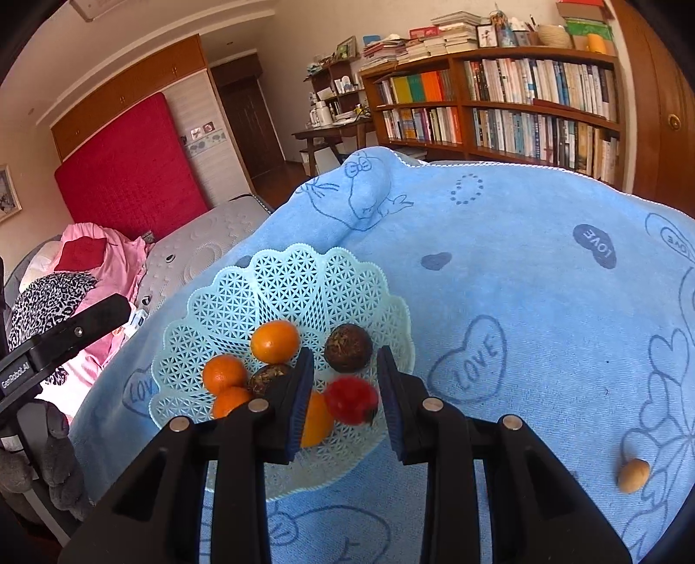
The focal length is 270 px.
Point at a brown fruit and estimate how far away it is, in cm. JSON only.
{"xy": [348, 345], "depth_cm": 19.4}
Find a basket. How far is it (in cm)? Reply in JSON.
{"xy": [315, 290], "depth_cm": 25.1}
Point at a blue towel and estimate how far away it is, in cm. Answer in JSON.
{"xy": [546, 288], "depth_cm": 20.3}
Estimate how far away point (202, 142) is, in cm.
274.4
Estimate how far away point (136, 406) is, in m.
0.180
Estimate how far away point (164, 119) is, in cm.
208.8
